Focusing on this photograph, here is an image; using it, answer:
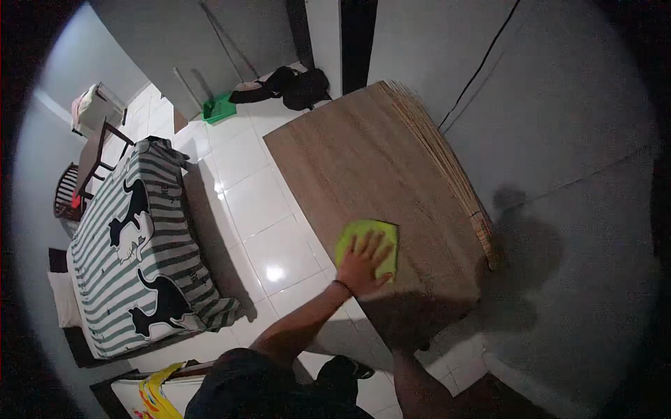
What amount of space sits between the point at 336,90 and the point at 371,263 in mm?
1122

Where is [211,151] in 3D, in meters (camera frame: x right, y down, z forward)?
(-1.068, -0.477, 1.514)

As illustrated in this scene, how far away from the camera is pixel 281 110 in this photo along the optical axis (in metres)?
1.572

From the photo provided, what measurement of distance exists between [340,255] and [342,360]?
1.055m

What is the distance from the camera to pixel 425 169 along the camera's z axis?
600 mm

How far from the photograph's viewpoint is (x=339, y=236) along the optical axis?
1.859 feet

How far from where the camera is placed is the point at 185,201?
1.303 metres

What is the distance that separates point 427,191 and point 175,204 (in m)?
1.462

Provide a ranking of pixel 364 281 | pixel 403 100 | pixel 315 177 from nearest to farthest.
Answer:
pixel 364 281 < pixel 315 177 < pixel 403 100

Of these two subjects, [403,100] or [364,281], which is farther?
[403,100]

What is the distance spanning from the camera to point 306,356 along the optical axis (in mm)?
1091

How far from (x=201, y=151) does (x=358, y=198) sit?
1.630 meters

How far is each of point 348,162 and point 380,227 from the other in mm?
206

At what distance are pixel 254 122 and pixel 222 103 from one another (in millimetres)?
493

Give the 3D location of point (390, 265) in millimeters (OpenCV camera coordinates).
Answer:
(134, 151, 543)

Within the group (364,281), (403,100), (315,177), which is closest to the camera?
(364,281)

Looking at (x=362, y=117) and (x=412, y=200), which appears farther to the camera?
(x=362, y=117)

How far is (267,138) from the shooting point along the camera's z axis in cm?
63.6

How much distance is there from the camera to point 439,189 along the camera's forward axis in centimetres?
58.2

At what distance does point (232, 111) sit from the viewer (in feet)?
5.257

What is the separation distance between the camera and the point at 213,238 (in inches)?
51.18

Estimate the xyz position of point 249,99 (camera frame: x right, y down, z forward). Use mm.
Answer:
(-802, -976, 1617)
